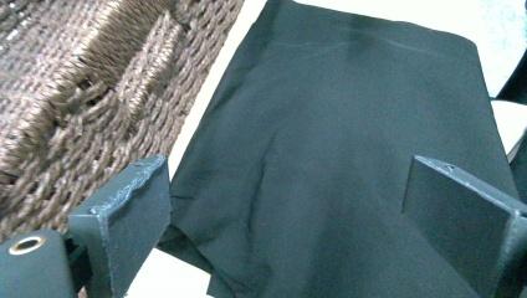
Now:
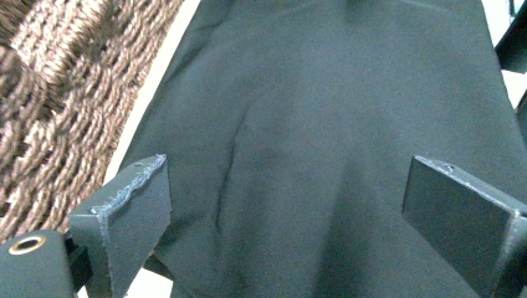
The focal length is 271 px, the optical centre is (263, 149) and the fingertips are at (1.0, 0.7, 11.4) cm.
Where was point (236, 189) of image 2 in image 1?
[266, 198]
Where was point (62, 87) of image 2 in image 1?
[138, 116]
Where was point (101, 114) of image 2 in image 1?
[159, 137]
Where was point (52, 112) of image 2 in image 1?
[130, 134]
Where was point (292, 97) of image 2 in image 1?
[312, 125]
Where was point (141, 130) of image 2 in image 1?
[189, 151]
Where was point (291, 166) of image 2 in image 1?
[310, 180]
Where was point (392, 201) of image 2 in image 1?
[392, 211]
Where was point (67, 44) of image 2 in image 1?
[144, 85]
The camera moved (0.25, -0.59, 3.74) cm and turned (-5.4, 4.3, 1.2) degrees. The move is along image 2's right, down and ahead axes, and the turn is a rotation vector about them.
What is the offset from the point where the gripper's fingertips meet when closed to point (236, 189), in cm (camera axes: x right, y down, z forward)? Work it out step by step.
In image 1: (266, 198)
Lens distortion: small
Without the rotation = (266, 198) rotated by (5.4, -4.3, -1.2) degrees = (246, 172)
Disparity in y = 172 - 189 = -17 px
Pixels from centre = 172 - 149 = 23 px
Depth = (focal length * move down - pixels from centre * move ahead) / disparity = (271 * (-0.59) - 23 * 3.74) / (-17) = (-159.89 - 86.02) / (-17) = -245.91 / (-17) = 14.5 cm
Right of the camera = (x - centre x) * depth / focal length = (236 - 263) * 14.5 / 271 = -1.4 cm
Down from the camera = (y - centre y) * depth / focal length = (189 - 149) * 14.5 / 271 = 2.1 cm
Offset = (right, down, depth) - fingertips = (-1.4, 2.1, 14.5) - (1.0, 0.7, 11.4) = (-2.4, 1.4, 3.1) cm
Between the fingers? no
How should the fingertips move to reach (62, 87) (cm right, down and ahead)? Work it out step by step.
In image 1: (138, 116)
Lens distortion: small
Without the rotation = (138, 116) rotated by (5.4, -4.3, -1.2) degrees = (109, 91)
Disparity in x = 109 - 62 = 47 px
Pixels from centre = 109 - 263 = -154 px
Depth = (focal length * move right - pixels from centre * move ahead) / disparity = (271 * 0.25 - (-154) * 3.74) / 47 = (67.75 - (-575.96)) / 47 = 643.71 / 47 = 13.7 cm
Right of the camera ~ -10.3 cm
Down from the camera ~ -3.2 cm
Offset = (right, down, depth) - fingertips = (-10.3, -3.2, 13.7) - (1.0, 0.7, 11.4) = (-11.3, -3.9, 2.3) cm
Between the fingers? no
